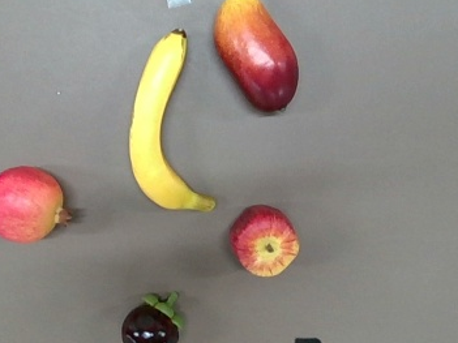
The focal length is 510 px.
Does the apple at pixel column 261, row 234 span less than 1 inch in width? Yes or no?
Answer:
no
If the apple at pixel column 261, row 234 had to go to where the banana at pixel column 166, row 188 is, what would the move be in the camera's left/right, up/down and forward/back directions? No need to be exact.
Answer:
left by 4 inches, up by 2 inches, forward by 1 inch
